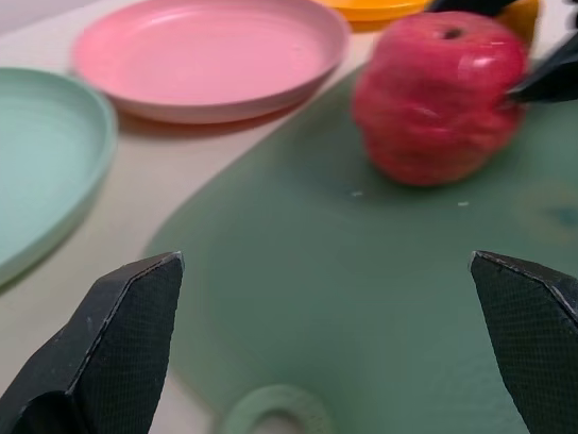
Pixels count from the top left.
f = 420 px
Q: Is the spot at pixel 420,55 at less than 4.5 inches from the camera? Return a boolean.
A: false
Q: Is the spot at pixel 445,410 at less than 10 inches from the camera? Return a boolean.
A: true
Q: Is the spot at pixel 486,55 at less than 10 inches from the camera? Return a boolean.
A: true
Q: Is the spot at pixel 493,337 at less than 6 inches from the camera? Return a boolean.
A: true
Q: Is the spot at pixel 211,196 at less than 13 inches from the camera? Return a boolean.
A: true
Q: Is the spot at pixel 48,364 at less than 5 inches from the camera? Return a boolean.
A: true
